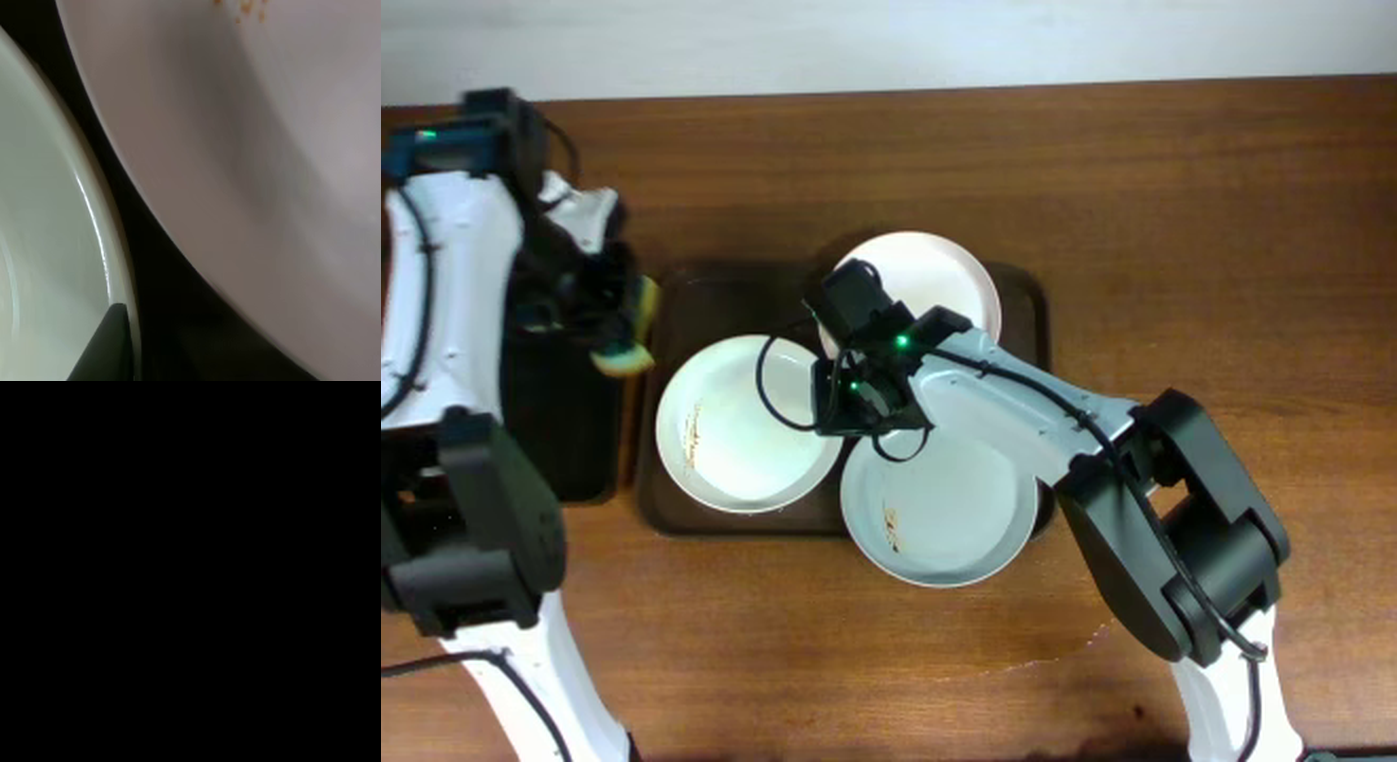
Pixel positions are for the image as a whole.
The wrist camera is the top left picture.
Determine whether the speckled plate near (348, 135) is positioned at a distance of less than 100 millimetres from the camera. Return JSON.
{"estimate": true}
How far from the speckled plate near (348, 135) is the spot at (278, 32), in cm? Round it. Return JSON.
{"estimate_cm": 2}
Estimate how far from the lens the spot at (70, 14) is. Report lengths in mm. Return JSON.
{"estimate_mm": 86}
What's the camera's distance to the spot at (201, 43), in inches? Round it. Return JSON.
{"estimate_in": 3}
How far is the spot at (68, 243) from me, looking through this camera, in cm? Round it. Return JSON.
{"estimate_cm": 10}
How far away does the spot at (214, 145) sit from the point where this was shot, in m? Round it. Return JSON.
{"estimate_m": 0.09}
